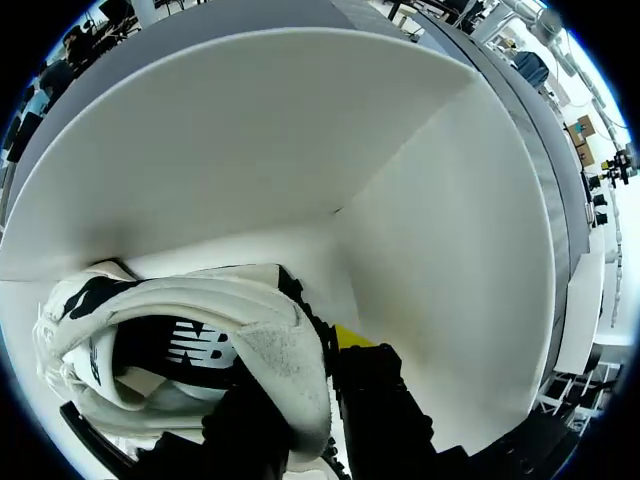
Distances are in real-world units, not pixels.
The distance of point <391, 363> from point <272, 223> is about 110 millimetres.
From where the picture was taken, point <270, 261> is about 155 millimetres away.
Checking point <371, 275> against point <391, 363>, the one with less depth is point <391, 363>.
